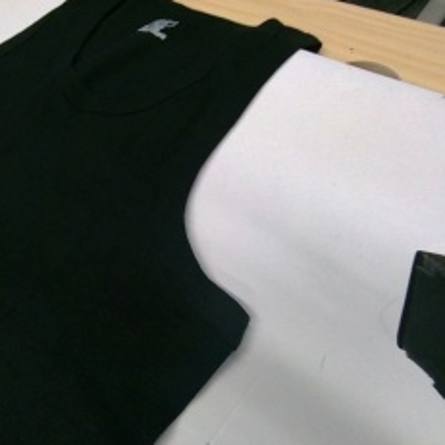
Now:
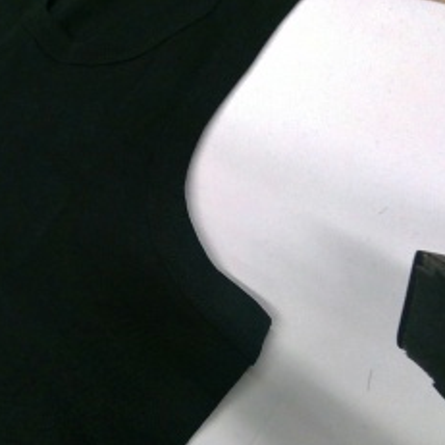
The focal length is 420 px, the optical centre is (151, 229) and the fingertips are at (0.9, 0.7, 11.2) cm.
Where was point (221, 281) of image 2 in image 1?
[212, 287]
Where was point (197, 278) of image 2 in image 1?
[193, 285]
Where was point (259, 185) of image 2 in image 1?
[243, 215]
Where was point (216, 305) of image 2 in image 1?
[208, 306]
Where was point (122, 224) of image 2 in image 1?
[134, 242]
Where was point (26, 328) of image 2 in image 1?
[56, 322]
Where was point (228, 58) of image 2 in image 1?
[220, 113]
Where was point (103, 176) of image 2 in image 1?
[118, 204]
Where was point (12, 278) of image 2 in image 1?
[45, 283]
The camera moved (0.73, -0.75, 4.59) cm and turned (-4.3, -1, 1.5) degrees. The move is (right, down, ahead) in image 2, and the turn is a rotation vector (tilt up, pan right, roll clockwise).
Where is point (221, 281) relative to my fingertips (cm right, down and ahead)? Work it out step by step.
In image 1: (212, 287)
Lens distortion: small
Without the rotation = (212, 287) rotated by (4.3, 1, -1.5) degrees = (220, 254)
Disparity in y = 254 - 281 = -27 px
Pixels from centre = 254 - 229 = 25 px
Depth = (focal length * move down - pixels from centre * move ahead) / disparity = (420 * (-0.75) - 25 * 4.59) / (-27) = (-315 - 114.75) / (-27) = -429.75 / (-27) = 15.9 cm
Right of the camera = (x - centre x) * depth / focal length = (221 - 151) * 15.9 / 420 = 2.6 cm
Down from the camera = (y - centre y) * depth / focal length = (281 - 229) * 15.9 / 420 = 2.0 cm
Offset = (right, down, depth) - fingertips = (2.6, 2.0, 15.9) - (0.9, 0.7, 11.2) = (1.7, 1.3, 4.7) cm
Between the fingers? no
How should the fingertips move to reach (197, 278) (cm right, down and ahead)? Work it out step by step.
In image 1: (193, 285)
Lens distortion: small
Without the rotation = (193, 285) rotated by (4.3, 1, -1.5) degrees = (201, 252)
Disparity in y = 252 - 278 = -26 px
Pixels from centre = 252 - 229 = 23 px
Depth = (focal length * move down - pixels from centre * move ahead) / disparity = (420 * (-0.75) - 23 * 4.59) / (-26) = (-315 - 105.57) / (-26) = -420.57 / (-26) = 16.2 cm
Right of the camera = (x - centre x) * depth / focal length = (197 - 151) * 16.2 / 420 = 1.8 cm
Down from the camera = (y - centre y) * depth / focal length = (278 - 229) * 16.2 / 420 = 1.9 cm
Offset = (right, down, depth) - fingertips = (1.8, 1.9, 16.2) - (0.9, 0.7, 11.2) = (0.9, 1.2, 5.0) cm
Between the fingers? no
